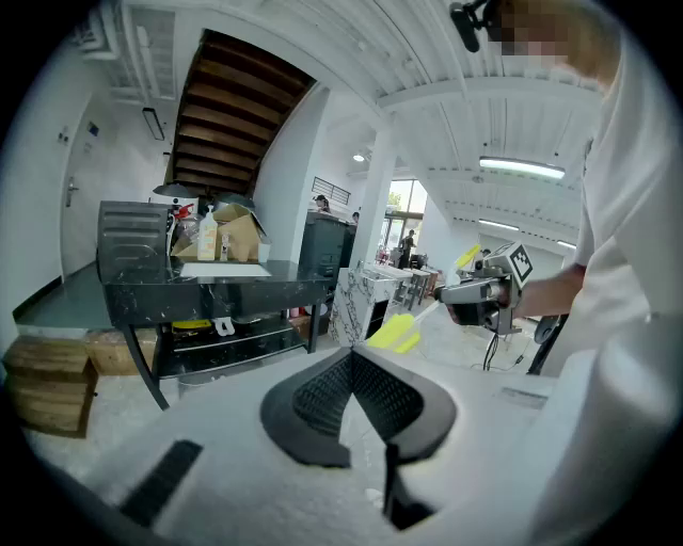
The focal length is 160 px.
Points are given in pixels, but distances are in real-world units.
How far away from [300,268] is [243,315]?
52.2cm

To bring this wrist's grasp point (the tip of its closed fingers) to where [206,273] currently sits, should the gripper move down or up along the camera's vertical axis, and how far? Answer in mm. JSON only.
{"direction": "up", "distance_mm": 40}

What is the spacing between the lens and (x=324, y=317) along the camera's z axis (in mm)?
1805

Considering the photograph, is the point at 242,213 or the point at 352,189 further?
the point at 352,189

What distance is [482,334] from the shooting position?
7.727 feet

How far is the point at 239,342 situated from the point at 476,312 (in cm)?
116.9

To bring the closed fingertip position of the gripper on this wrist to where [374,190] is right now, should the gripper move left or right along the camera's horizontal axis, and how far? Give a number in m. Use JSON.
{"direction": "right", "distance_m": 0.346}

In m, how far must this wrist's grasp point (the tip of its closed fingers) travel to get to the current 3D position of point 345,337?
1.655

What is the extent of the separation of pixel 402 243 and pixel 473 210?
2414 mm

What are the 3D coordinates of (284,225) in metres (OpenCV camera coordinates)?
(-0.650, -0.480, 1.620)

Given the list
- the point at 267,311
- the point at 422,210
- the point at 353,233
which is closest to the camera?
the point at 267,311

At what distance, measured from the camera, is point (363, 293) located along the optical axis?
1.475m

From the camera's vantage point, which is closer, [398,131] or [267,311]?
[267,311]

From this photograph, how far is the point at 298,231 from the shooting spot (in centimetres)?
149.4

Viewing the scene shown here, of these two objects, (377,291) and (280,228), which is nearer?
(377,291)

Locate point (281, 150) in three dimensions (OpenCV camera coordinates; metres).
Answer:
(-0.900, -1.679, 1.863)

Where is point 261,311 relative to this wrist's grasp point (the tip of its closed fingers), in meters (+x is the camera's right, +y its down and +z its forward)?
(-0.390, 0.137, 0.566)

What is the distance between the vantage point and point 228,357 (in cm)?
73.3

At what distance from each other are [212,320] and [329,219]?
147.1 centimetres

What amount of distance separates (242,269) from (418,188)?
17.709 ft

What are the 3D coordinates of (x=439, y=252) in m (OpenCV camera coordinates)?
(3.136, -0.614, 4.944)

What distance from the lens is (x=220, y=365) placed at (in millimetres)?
663

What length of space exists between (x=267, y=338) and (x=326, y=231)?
1249 mm

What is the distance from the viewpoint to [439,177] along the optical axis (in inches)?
109.34

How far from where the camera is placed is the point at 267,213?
2.019 metres

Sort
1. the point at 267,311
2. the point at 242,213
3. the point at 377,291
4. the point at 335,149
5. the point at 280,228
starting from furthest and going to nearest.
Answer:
the point at 335,149, the point at 280,228, the point at 377,291, the point at 242,213, the point at 267,311

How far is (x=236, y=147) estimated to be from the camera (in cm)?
164.2
